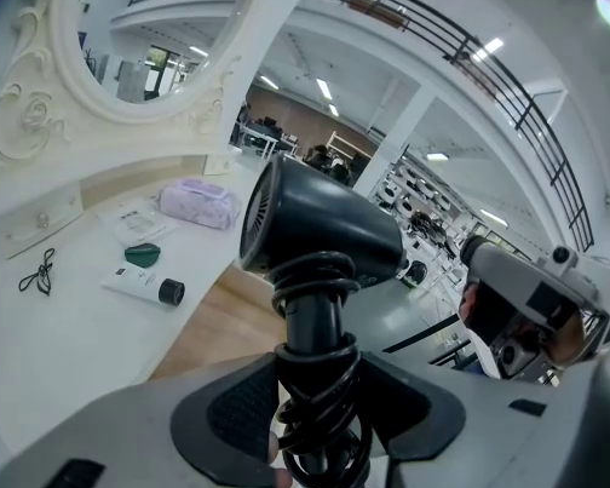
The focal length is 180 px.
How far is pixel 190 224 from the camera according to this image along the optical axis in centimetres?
35.6

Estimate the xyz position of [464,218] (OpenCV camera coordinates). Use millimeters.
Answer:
(2871, -545, 2665)

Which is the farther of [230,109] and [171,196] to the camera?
[230,109]

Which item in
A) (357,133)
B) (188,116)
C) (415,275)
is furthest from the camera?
(357,133)

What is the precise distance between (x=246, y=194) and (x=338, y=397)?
61.7 centimetres

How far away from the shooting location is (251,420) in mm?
63

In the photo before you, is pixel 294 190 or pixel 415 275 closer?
pixel 294 190

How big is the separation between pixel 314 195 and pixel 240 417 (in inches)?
4.32

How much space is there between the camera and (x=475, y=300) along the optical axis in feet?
0.381

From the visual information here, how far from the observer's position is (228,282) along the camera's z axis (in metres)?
0.426

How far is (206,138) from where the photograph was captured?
59.9 centimetres

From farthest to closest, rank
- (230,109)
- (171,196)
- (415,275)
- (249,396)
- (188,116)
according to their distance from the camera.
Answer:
(415,275) > (230,109) > (188,116) > (171,196) > (249,396)

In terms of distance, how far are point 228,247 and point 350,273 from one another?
323 mm

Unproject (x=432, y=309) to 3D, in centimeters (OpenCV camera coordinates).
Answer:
(214.5, 106.1, 252.7)

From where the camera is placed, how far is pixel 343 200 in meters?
0.093

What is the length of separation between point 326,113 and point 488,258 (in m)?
5.848

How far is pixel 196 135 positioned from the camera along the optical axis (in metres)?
0.553

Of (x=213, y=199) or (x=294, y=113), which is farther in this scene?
(x=294, y=113)

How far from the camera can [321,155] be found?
257.4 centimetres

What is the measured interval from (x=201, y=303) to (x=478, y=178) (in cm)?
502.5

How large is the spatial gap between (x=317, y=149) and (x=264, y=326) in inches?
110.88

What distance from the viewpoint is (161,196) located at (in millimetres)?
321

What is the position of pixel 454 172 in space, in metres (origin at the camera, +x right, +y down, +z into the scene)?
(3.469, -1.799, 3.459)
